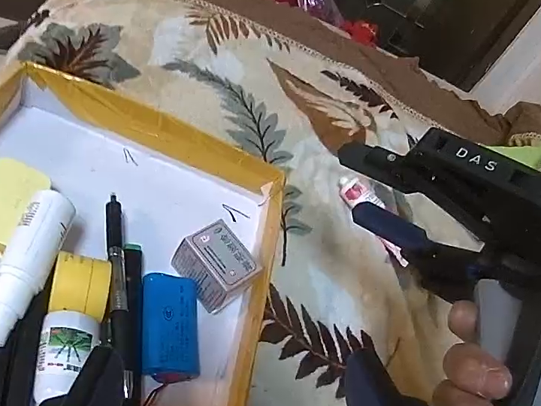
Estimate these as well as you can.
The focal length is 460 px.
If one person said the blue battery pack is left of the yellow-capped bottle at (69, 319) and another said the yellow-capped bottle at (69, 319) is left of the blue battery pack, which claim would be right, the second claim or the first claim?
the second claim
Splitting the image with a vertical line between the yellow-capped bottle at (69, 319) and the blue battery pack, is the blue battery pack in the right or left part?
right
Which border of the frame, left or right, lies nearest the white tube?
left
